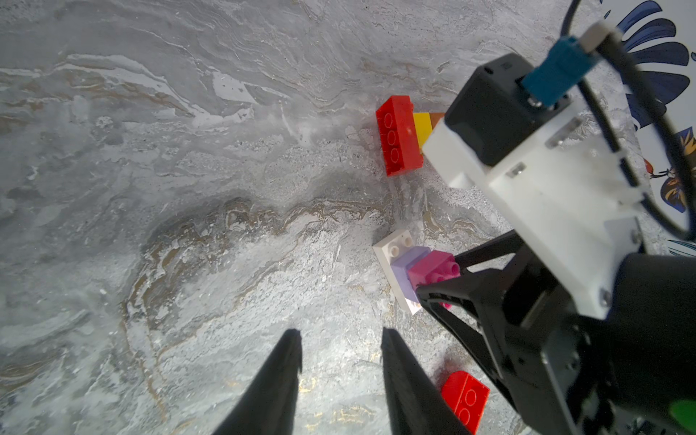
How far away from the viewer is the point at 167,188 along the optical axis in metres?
0.18

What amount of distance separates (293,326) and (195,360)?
7.0 cm

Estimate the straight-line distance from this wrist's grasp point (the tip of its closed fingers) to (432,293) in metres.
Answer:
0.10

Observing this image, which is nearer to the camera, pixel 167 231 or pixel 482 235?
pixel 167 231

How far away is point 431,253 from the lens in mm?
202

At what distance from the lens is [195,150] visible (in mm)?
185

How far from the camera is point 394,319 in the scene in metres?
0.23

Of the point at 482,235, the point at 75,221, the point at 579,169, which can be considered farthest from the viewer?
the point at 482,235

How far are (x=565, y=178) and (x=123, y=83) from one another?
271 millimetres

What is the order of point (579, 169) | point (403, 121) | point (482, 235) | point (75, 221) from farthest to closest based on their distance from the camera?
point (482, 235) → point (403, 121) → point (75, 221) → point (579, 169)

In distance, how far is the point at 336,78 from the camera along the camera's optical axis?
9.19 inches

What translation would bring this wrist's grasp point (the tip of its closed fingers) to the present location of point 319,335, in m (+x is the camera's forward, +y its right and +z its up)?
(0.109, -0.019, -0.051)

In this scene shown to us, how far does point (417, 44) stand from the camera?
0.27 metres

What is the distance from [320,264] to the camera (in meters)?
0.21

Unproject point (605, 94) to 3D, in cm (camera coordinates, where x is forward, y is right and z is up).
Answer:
(40.7, 44.2, 17.5)

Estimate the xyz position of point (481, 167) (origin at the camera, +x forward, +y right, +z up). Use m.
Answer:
(0.120, 0.069, 0.018)

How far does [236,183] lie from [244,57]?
0.10 metres

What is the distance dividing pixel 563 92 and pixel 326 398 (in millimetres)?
241

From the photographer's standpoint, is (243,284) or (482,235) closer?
(243,284)

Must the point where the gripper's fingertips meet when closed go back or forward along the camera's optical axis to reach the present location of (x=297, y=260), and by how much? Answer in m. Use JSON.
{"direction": "forward", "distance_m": 0.108}

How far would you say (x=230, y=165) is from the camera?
193 mm

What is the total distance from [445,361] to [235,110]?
29.5cm

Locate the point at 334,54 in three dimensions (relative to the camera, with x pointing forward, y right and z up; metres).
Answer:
(0.235, -0.007, 0.137)

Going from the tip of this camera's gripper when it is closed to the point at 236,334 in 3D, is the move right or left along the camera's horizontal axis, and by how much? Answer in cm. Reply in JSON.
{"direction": "left", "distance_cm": 8.0}

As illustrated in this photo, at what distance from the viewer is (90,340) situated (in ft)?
0.51

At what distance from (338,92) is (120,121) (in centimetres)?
17.0
